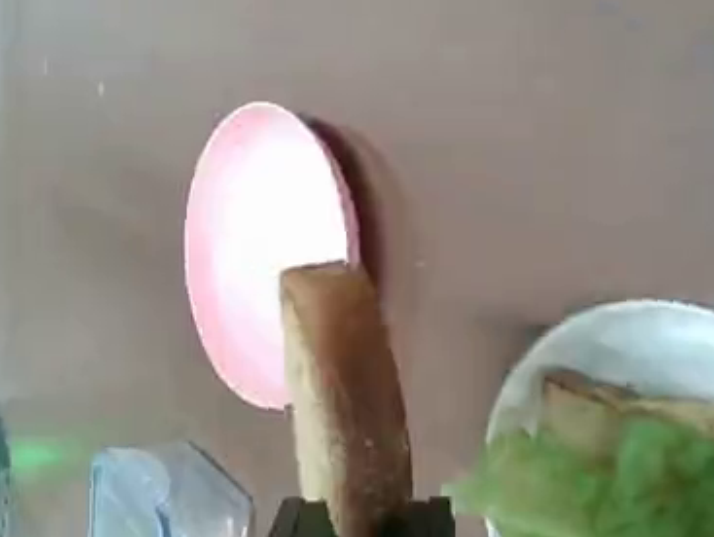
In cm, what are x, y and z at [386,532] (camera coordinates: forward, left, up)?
(12.8, -0.5, -4.5)

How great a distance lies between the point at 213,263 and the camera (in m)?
0.567

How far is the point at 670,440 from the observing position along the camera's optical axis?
0.882ft

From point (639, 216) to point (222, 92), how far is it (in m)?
0.365

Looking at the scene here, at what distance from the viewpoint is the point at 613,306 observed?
0.299m

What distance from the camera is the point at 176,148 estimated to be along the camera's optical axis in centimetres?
64.7

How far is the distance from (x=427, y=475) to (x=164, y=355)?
13.40 inches

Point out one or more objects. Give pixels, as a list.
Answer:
- held slice (345, 399)

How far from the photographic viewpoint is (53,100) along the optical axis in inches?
34.81

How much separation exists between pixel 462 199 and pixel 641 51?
118 millimetres

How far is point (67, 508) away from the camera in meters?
0.928

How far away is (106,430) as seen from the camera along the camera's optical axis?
80.7cm

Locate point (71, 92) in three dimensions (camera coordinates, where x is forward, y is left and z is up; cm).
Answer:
(83.8, 30.5, 18.8)

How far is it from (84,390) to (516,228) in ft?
2.098

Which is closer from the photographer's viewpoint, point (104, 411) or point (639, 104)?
point (639, 104)

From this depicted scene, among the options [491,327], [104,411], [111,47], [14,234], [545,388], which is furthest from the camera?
[14,234]

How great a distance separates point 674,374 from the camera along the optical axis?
0.966ft

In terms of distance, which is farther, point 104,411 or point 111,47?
point 104,411
